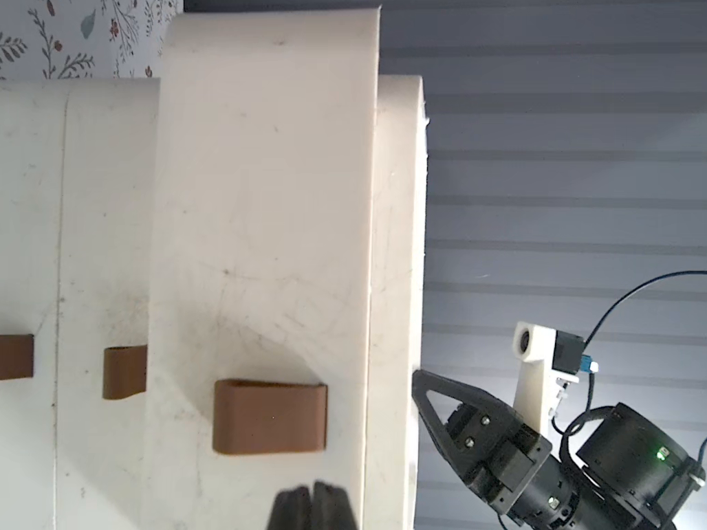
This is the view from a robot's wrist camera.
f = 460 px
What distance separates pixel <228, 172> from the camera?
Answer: 6.2 in.
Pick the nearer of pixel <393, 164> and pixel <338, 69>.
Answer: Pixel <338, 69>.
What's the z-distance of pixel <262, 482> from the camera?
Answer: 6.2 in.
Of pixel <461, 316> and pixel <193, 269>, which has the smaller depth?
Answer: Pixel <193, 269>.
